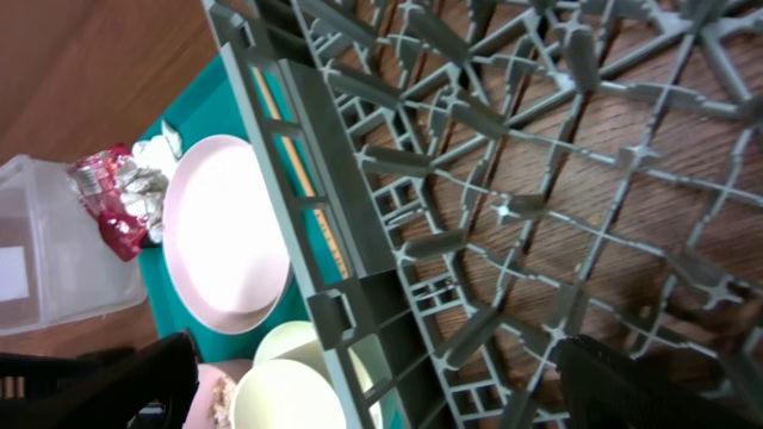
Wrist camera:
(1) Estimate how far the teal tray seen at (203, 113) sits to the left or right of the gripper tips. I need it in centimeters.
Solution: left by 18.4 centimetres
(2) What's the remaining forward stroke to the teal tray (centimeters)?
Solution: approximately 33.5 centimetres
